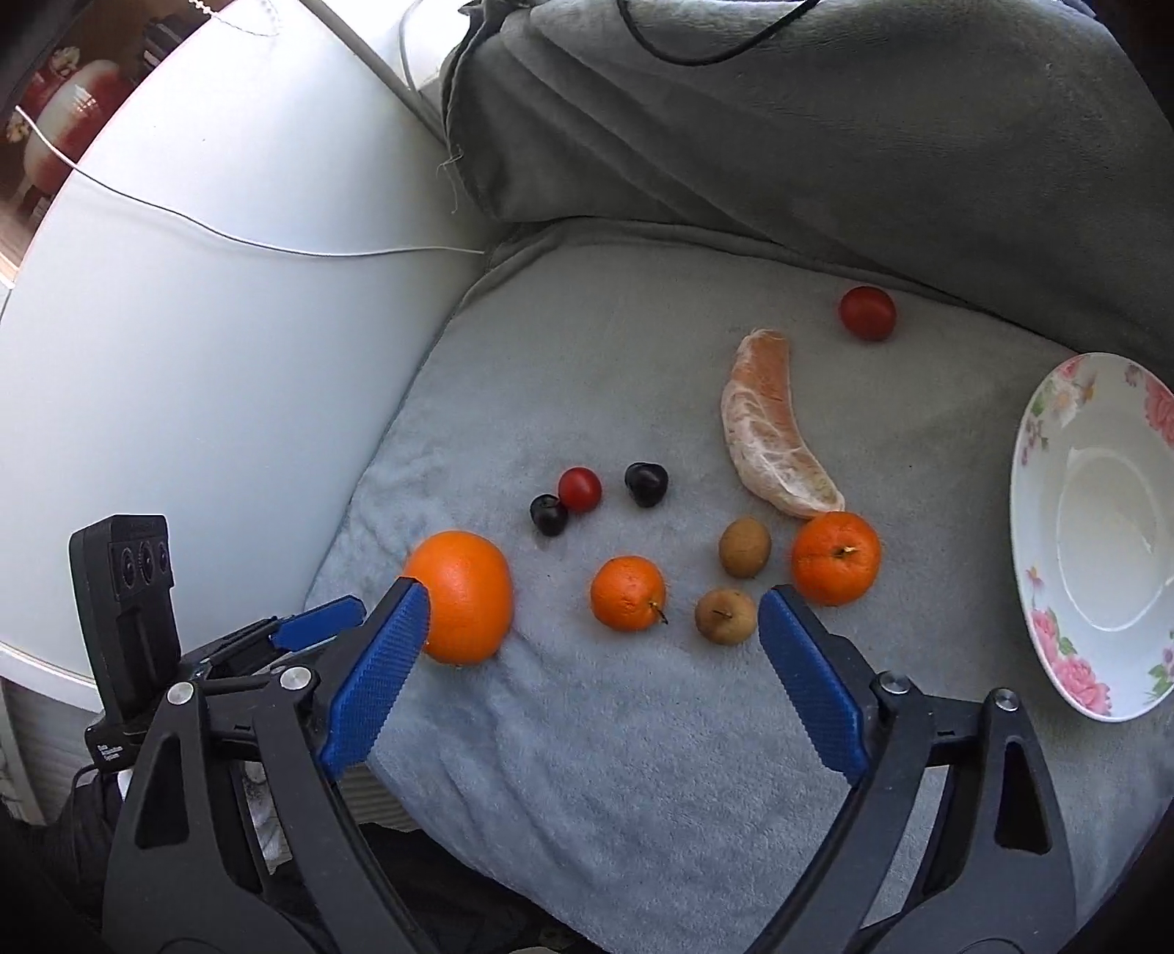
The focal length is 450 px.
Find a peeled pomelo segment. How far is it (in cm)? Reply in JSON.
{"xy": [771, 434], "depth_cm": 20.4}
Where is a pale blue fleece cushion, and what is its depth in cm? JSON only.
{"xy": [624, 771], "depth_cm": 18.5}
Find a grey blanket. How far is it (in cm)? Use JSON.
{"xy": [808, 147], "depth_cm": 16.0}
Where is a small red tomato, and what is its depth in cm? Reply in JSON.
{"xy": [580, 489], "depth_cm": 24.6}
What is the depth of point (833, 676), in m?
0.070
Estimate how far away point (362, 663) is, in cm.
7.4
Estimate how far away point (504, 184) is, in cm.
31.4
